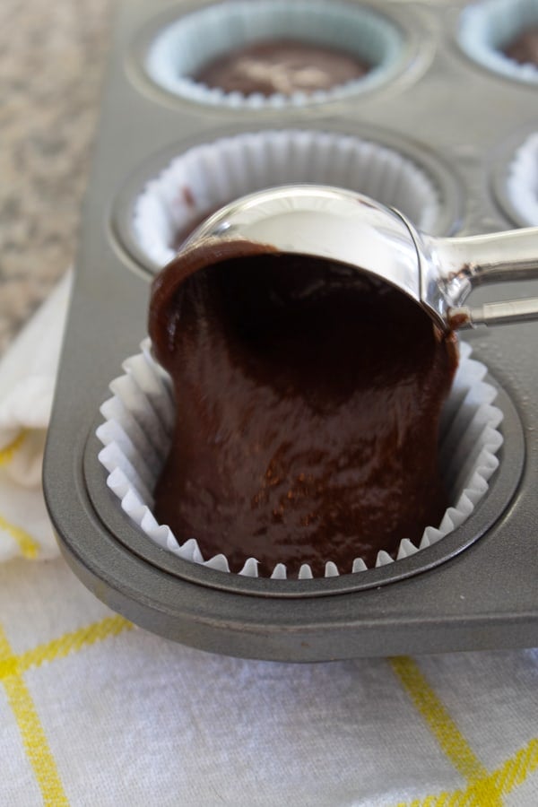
Prompt: What's the range from the camera to the surface at (35, 603)? I need it in centimeters. Round it. Write numbers in words.
Response: Twenty-two centimetres.

Prompt: What's the range from the camera to the surface at (219, 295)? I need it in centimeters. Round it. Write numbers in words.
Response: Twenty-one centimetres.

Prompt: What's the range from the camera to the white cupcake liner at (154, 429)? I need it in centimeters. Round it. Write numbers in words.
Response: Twenty-three centimetres.

Prompt: What's the range from the camera to the surface at (419, 629)? I need it in centimeters. Round it. Write numbers in words.
Response: Eighteen centimetres.

